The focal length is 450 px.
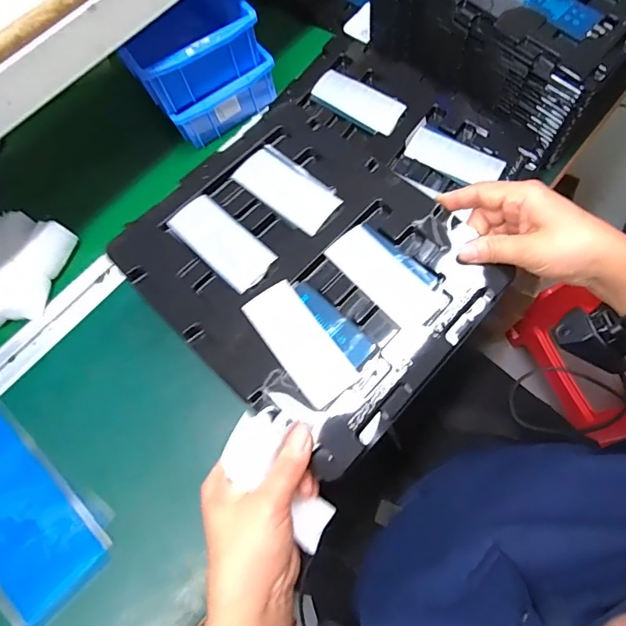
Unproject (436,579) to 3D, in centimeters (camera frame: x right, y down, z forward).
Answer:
(8.0, 16.8, 28.4)

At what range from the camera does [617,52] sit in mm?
396

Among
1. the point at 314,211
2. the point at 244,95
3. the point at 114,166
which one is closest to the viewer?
the point at 314,211

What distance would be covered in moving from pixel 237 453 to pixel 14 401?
296 mm

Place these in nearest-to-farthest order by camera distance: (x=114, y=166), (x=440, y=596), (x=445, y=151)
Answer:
(x=440, y=596)
(x=445, y=151)
(x=114, y=166)

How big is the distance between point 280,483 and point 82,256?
36.9cm

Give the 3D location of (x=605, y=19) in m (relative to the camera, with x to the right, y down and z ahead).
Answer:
(0.294, -0.295, 0.404)

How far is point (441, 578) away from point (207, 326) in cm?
24.0

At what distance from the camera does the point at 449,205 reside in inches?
14.37

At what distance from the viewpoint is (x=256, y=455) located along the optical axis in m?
0.32

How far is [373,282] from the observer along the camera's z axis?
359 millimetres

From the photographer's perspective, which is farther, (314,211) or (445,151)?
(445,151)

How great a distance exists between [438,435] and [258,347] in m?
0.31

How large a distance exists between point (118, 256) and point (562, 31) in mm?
470

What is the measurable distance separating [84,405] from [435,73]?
20.94 inches

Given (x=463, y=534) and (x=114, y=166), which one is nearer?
(x=463, y=534)

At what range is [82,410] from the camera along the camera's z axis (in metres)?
0.51

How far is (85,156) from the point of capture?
26.00 inches

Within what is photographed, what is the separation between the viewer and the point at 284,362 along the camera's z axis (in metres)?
0.35

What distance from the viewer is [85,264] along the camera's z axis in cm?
53.4

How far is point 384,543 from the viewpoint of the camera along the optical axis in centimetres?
40.6

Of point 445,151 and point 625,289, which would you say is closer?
point 625,289

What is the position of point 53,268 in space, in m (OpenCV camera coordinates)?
(-0.267, -0.049, 0.521)
